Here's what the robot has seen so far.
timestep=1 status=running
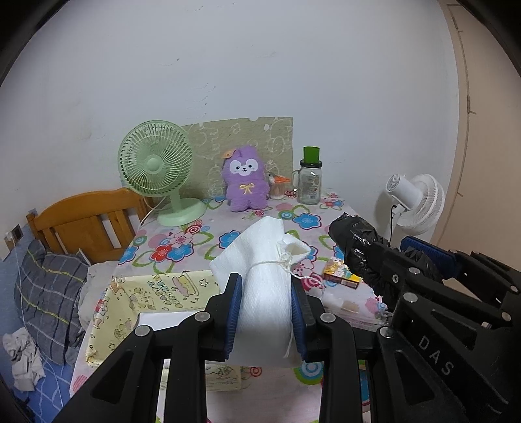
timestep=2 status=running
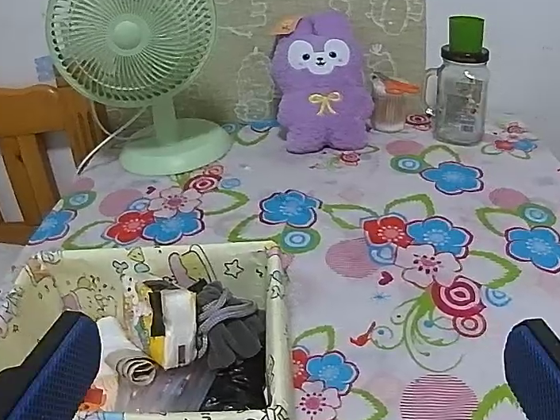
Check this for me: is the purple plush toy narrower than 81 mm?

nope

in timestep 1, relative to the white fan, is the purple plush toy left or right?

left

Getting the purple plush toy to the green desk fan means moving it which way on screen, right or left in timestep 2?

left

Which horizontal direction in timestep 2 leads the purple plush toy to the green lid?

right

